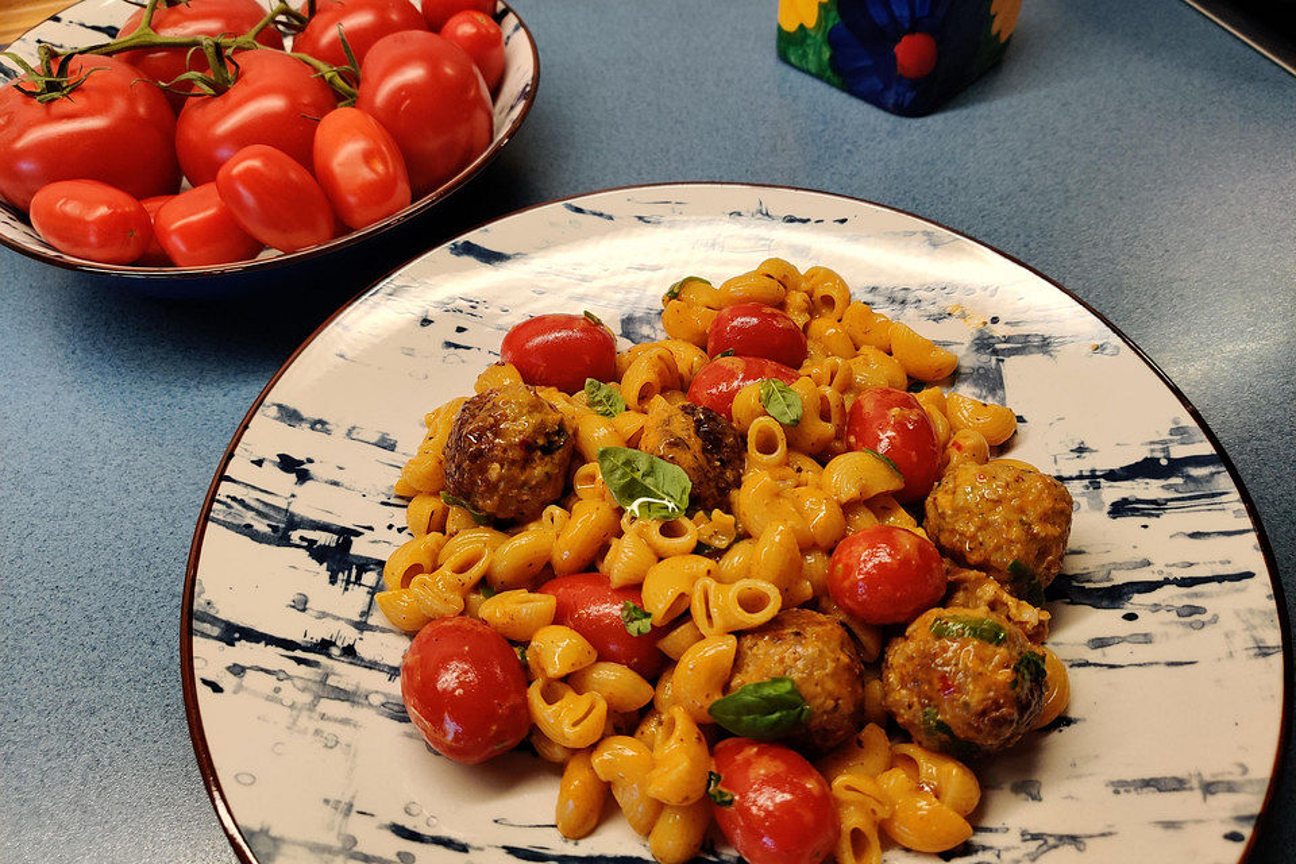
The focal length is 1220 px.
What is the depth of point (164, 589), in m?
0.346
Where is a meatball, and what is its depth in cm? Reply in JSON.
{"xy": [963, 681], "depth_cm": 26.6}
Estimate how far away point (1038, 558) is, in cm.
29.1
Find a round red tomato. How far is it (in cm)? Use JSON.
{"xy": [427, 104], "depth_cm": 41.8}
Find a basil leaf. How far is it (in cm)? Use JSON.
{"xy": [762, 709], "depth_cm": 26.7}
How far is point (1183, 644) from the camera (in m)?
0.285
